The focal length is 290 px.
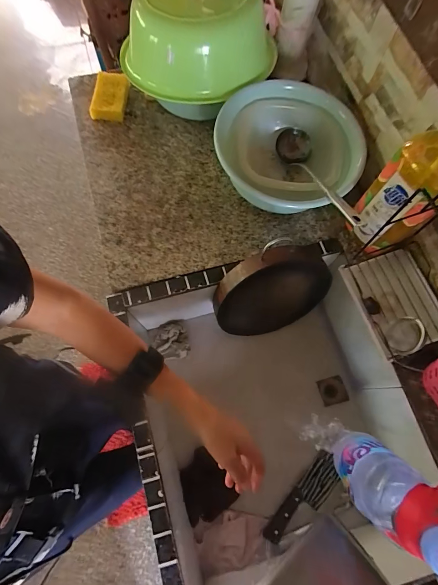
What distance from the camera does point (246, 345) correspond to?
0.794 meters

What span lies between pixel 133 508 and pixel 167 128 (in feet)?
3.984

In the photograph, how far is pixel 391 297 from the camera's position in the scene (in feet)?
1.899

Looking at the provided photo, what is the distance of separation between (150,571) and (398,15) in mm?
1554

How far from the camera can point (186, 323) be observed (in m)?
0.773

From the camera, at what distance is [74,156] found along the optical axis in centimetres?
147.6

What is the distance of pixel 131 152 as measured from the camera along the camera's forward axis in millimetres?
699

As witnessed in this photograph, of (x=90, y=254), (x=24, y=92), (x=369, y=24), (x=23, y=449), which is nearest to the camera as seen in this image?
(x=23, y=449)

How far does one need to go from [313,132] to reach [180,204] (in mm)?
343

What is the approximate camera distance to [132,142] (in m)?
0.709

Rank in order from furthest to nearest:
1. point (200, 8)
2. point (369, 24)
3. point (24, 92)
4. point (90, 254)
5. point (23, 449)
point (24, 92) > point (90, 254) > point (200, 8) > point (369, 24) > point (23, 449)

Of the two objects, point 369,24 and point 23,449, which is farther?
point 369,24

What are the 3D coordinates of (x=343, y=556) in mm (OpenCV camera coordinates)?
(129, 277, 290)

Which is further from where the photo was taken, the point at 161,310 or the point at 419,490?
the point at 161,310

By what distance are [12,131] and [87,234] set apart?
2.358 feet

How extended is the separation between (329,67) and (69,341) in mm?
859

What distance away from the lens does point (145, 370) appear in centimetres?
36.3

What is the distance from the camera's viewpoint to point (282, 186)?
0.621m

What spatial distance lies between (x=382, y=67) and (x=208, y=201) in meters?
0.385

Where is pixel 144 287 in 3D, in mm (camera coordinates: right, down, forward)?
(-155, -6, 591)

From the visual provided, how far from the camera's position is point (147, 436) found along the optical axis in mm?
493

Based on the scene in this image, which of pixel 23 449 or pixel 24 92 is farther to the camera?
pixel 24 92

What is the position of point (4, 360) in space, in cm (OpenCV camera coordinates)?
(-17.5, 5.6, 22.6)
